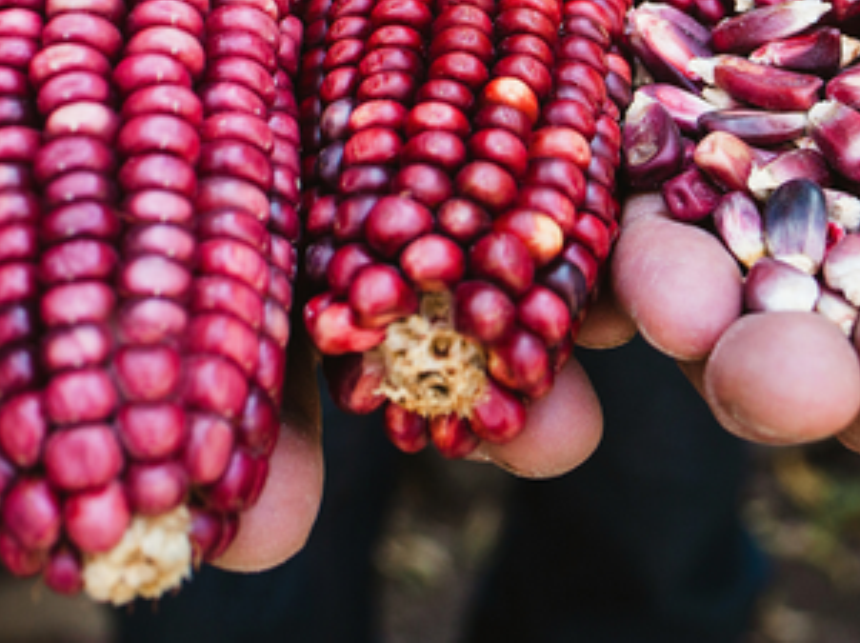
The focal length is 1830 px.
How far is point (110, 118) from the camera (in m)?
0.198
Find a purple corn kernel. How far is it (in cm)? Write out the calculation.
Location: (767, 24)
Edge pixels: (710, 44), (827, 7)
Size in the image = √((827 − 710)² + (44 − 7)²) = 123 px
Actual size ≈ 1.6 cm
Distance from the camera = focal length × actual size ÷ size in the image = 1830 × 1.6 ÷ 123 = 23.8 cm
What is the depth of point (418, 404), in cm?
20.4
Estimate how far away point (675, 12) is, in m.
0.242
